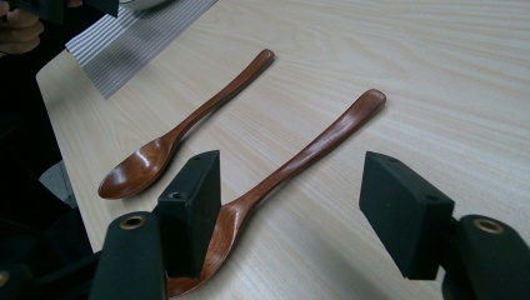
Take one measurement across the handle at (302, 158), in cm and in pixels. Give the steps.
Physical size ≈ 10.8 cm
Endpoints: (245, 206), (382, 93)
Size in the image = √((382 - 245)² + (206 - 93)²) = 178 px
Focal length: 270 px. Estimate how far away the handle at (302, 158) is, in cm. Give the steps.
Distance = focal length · physical size / size in the image = 270 · 10.8 / 178 = 16.4 cm
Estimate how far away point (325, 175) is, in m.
0.161
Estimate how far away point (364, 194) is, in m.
0.099
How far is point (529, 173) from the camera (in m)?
0.123
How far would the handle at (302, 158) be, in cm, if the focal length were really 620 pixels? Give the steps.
Distance = focal length · physical size / size in the image = 620 · 10.8 / 178 = 37.6 cm
